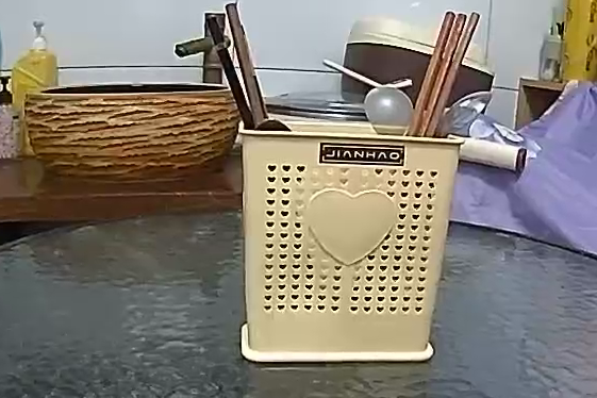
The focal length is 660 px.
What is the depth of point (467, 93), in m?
1.248
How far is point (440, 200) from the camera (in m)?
0.419
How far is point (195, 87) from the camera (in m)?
1.211
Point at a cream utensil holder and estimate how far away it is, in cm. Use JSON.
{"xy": [351, 251], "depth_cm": 42.3}
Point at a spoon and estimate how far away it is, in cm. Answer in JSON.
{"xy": [388, 105], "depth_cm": 46.4}
